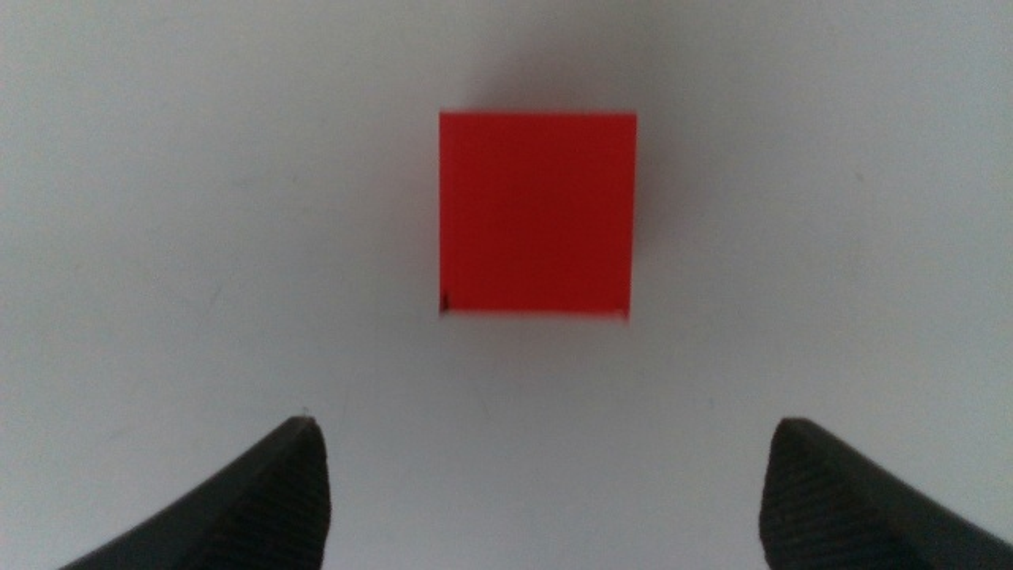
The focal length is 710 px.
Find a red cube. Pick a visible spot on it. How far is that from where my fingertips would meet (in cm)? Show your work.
Where the fingertips would meet: at (546, 474), depth ≈ 11.9 cm
Red cube: at (535, 167), depth ≈ 17.9 cm
Forward = object depth - fingertip depth = 17.9 - 11.9 = 6.0 cm
Right of the fingertips ≈ 0.1 cm
Down from the fingertips ≈ -6.1 cm
Straight-line distance = √(forward² + right² + down²) = √(6.0² + 0.1² + (-6.1)²) = 8.6 cm
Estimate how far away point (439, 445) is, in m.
0.25
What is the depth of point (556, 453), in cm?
24.8
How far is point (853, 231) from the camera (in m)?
0.23
